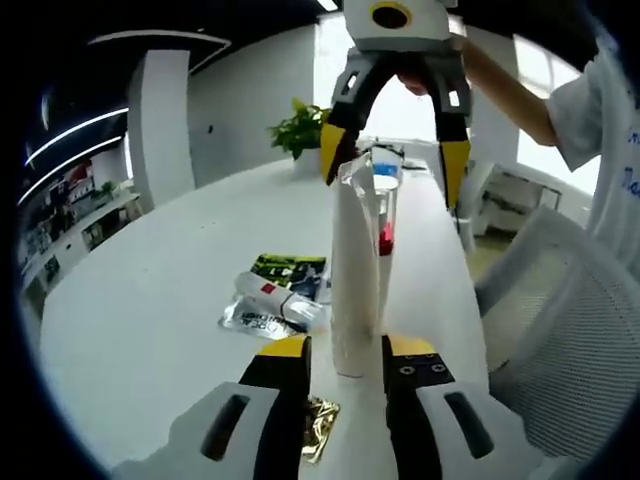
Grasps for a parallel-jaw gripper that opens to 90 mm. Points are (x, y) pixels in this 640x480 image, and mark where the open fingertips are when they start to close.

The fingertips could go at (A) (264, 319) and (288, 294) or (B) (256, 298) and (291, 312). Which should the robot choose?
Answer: A

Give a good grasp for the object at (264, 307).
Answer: [[254, 324], [294, 289]]

